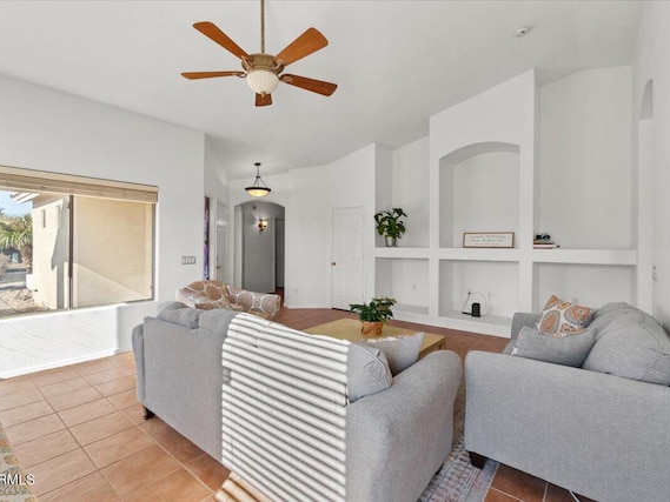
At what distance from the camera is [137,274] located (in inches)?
167

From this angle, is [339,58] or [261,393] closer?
[261,393]

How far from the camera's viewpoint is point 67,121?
3459 millimetres

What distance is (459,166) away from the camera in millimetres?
5707

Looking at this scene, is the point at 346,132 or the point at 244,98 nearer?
the point at 244,98

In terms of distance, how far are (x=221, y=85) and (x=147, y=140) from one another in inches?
51.7

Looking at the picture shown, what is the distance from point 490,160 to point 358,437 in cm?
525

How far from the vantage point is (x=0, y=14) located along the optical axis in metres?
2.37

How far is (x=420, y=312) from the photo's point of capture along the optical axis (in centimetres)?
571

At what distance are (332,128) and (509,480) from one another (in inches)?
187

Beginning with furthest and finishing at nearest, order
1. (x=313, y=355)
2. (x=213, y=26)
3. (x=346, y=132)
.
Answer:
(x=346, y=132) > (x=213, y=26) > (x=313, y=355)

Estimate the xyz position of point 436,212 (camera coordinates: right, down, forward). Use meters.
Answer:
(1.61, -0.62, 5.32)

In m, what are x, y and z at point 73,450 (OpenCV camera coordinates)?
(-1.67, 1.28, 2.06)

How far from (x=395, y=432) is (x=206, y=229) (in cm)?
520

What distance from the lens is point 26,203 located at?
10.9 feet

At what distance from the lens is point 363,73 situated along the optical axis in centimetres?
386

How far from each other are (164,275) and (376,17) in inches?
154

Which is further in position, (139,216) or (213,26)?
(139,216)

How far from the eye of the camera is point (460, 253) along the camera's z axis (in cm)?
507

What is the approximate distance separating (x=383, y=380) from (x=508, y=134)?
176 inches

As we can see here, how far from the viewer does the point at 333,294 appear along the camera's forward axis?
267 inches

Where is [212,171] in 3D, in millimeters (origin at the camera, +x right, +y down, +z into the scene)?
(-2099, -1369, 5568)

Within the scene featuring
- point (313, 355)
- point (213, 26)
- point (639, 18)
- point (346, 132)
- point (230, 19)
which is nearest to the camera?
point (313, 355)
